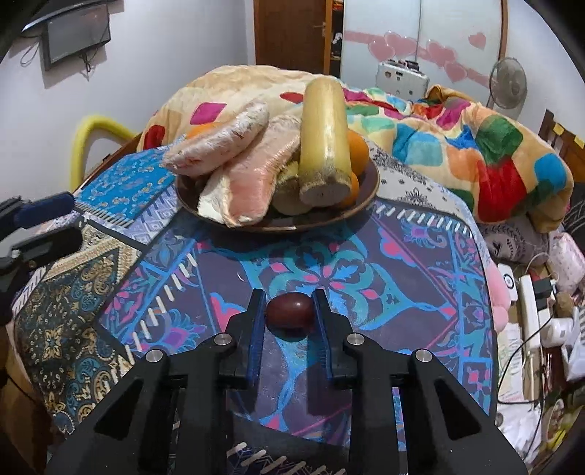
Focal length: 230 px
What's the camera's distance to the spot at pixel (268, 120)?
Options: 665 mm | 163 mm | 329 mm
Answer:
163 mm
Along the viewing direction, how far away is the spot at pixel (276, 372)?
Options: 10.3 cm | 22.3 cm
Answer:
10.3 cm
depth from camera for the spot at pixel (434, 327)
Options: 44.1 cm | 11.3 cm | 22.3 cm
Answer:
11.3 cm
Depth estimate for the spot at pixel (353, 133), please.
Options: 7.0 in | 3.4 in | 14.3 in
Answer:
7.0 in
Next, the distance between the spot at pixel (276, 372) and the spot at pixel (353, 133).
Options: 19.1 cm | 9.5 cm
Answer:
19.1 cm
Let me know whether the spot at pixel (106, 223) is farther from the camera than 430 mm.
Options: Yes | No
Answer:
No
